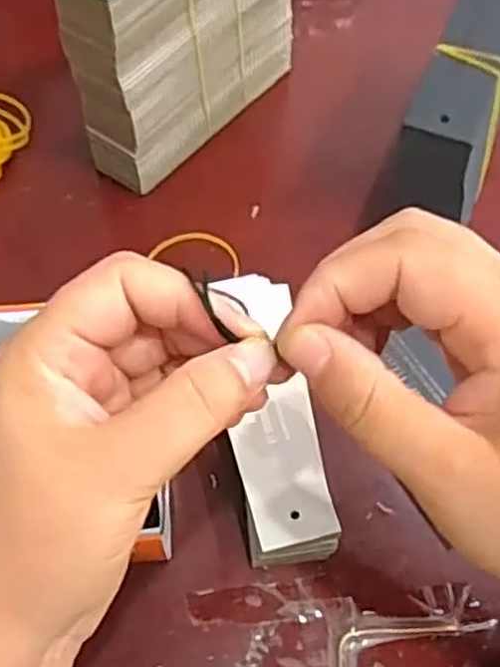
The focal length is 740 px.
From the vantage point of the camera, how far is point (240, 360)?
0.207m

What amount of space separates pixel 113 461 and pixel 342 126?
0.299 m

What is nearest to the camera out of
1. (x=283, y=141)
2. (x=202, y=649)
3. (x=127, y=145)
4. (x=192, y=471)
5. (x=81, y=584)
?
(x=81, y=584)

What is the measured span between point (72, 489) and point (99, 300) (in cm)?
5.4

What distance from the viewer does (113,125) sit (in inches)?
14.83

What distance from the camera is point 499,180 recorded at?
41.6cm

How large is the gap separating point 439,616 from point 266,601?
7.1cm

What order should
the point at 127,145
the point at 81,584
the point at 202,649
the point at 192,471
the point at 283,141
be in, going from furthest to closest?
the point at 283,141, the point at 127,145, the point at 192,471, the point at 202,649, the point at 81,584

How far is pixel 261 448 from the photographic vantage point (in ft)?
0.959

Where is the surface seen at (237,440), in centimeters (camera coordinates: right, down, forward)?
(-0.5, 4.4, 29.6)

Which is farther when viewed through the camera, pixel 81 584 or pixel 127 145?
pixel 127 145

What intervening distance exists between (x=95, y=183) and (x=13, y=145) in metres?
0.051

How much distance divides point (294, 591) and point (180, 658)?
0.174 feet

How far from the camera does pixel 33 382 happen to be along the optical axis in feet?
0.663

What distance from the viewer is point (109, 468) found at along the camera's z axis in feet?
0.619

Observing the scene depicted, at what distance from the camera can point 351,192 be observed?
16.06 inches

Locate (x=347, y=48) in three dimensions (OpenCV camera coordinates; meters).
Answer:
(0.058, -0.163, 0.478)

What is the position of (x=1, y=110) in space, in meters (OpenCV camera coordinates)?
(-0.133, -0.114, 0.430)

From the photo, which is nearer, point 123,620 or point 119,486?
point 119,486

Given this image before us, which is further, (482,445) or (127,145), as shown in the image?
(127,145)

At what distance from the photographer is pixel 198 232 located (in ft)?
1.285

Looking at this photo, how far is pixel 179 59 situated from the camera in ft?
1.234

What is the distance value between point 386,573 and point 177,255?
18.6cm
